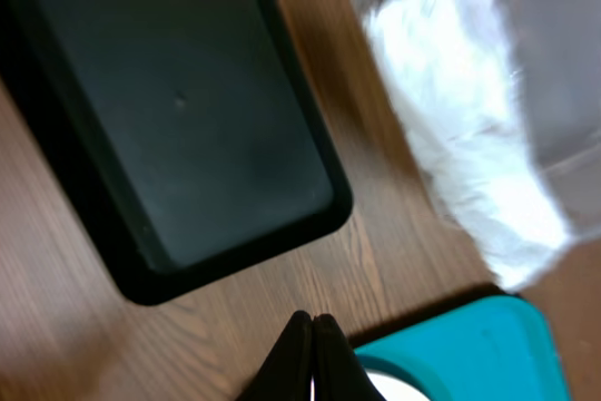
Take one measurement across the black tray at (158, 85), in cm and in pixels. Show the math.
Physical span ≈ 19.2 cm
Opposite edges: (47, 157), (293, 55)
Span in the image = √((293 - 47)² + (157 - 55)²) = 266 px
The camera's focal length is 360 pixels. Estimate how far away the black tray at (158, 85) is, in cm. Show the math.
Distance = focal length × physical span / span in the image = 360 × 19.2 / 266 = 26.0 cm
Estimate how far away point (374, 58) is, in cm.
28.0
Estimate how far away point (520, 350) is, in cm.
33.3
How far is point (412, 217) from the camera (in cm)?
30.7
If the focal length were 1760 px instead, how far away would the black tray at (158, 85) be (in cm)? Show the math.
Distance = focal length × physical span / span in the image = 1760 × 19.2 / 266 = 127.0 cm
